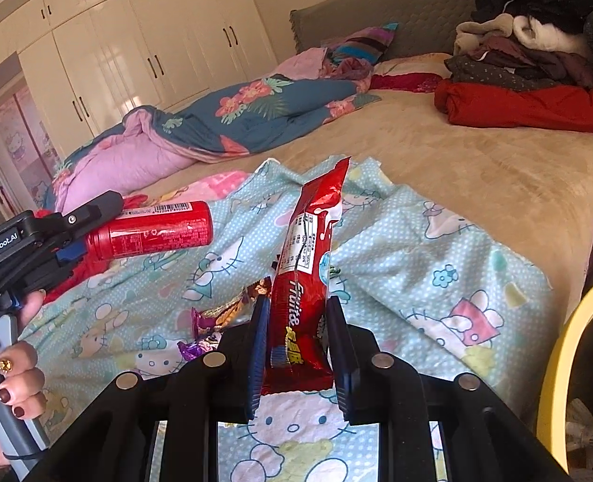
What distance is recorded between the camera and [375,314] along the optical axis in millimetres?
267

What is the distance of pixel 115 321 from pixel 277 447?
342mm

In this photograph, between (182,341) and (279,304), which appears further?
(182,341)

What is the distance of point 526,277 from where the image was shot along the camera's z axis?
224mm

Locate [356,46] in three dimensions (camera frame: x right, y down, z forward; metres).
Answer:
(0.318, -1.033, 1.263)

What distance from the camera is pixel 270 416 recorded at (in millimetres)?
211

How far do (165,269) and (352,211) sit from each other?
12.67 inches

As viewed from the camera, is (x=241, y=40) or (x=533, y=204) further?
(x=241, y=40)

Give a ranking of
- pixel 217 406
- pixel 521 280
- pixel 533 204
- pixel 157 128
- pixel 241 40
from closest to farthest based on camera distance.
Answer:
pixel 217 406 → pixel 521 280 → pixel 533 204 → pixel 157 128 → pixel 241 40

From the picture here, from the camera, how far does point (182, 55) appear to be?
2.18 m

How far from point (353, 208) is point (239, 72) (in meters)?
2.79

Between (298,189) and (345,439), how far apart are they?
388 millimetres

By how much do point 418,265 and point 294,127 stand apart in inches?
28.37

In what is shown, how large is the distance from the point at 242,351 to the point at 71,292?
58.1cm

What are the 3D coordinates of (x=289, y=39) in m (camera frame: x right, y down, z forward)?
(-0.066, -1.913, 2.274)

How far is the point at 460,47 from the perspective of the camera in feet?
1.95

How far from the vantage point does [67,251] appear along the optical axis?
0.16m

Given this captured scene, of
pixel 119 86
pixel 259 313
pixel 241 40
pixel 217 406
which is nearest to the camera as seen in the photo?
pixel 217 406

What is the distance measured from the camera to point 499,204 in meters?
0.33

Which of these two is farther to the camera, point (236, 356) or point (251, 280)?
point (251, 280)

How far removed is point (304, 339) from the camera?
10.8cm

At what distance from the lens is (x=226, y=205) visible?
509 mm

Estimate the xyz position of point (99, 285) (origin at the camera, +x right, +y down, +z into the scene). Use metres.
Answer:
(-0.386, 0.089, 0.466)
